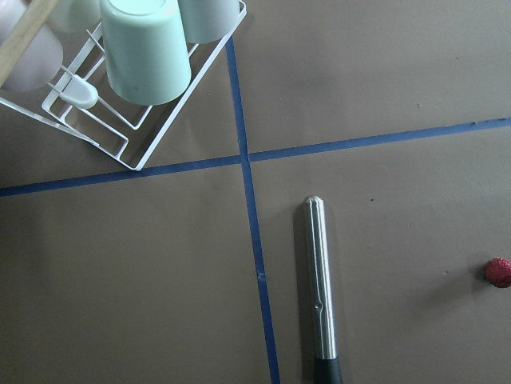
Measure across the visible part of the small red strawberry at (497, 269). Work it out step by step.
Actual span: about 3.1 cm
Opposite edges: (497, 258), (497, 287)
Apparent span = 287 - 258 = 29 px
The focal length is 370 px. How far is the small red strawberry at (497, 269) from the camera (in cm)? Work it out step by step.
Distance from the camera = focal length * actual span / apparent span = 370 * 3.1 / 29 = 39.6 cm
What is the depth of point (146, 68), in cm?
29.9
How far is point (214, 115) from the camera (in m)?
0.424
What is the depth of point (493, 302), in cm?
41.0
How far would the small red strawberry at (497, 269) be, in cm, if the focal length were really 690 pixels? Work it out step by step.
Distance from the camera = focal length * actual span / apparent span = 690 * 3.1 / 29 = 73.8 cm
